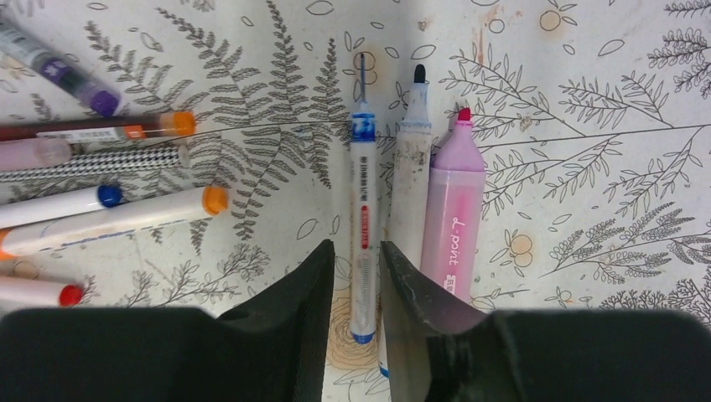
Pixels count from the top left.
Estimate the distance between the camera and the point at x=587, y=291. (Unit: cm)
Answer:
17.7 centimeters from the camera.
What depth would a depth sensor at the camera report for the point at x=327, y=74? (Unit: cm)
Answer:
About 15.0 centimeters from the camera.
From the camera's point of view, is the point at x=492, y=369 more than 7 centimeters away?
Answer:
no
